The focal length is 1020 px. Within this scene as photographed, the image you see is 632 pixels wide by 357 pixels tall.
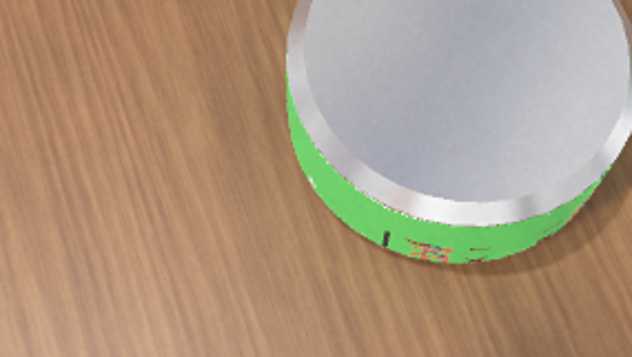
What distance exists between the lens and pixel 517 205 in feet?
0.739

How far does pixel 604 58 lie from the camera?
0.239 metres

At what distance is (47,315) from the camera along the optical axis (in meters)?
0.249

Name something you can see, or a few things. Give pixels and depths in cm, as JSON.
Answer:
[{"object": "can", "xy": [460, 85], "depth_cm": 23.6}]

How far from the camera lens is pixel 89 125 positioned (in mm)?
269

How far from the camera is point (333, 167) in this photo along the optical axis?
0.232 meters
